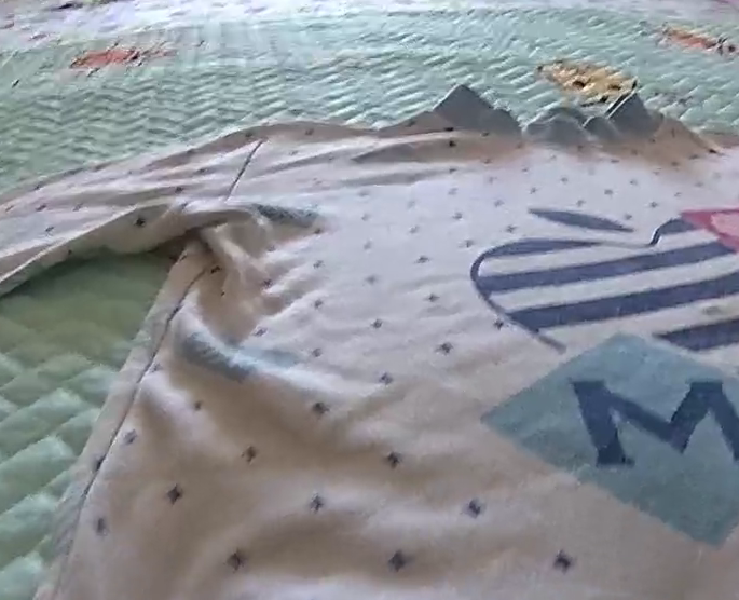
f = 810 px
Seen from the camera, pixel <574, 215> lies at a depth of 32 cm.
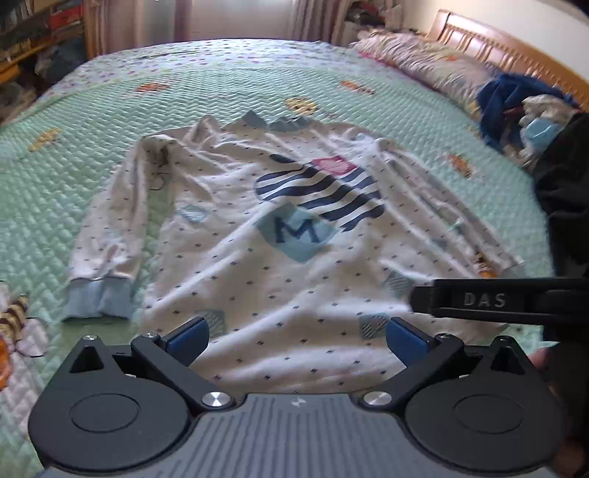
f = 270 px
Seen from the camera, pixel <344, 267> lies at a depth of 27 cm.
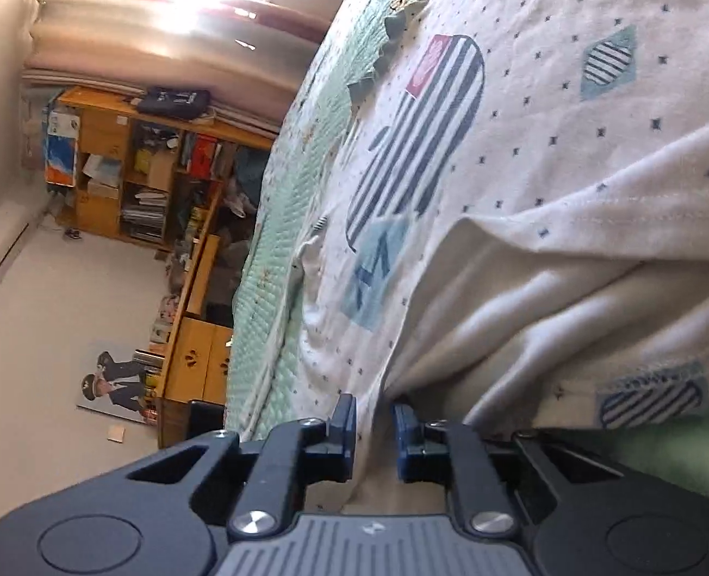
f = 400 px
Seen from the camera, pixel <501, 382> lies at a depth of 11 cm.
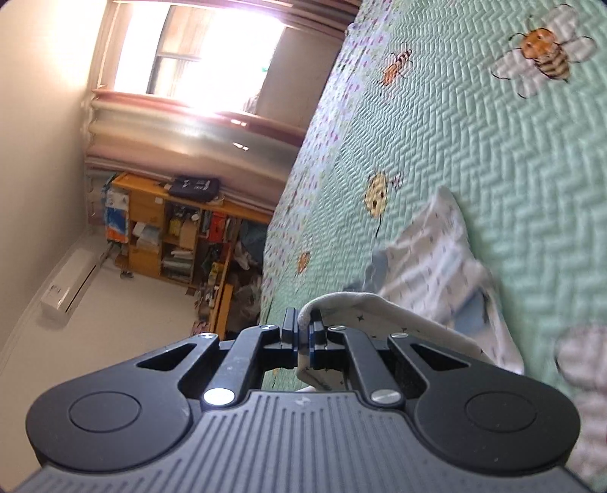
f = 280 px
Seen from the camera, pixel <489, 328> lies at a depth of 18 cm.
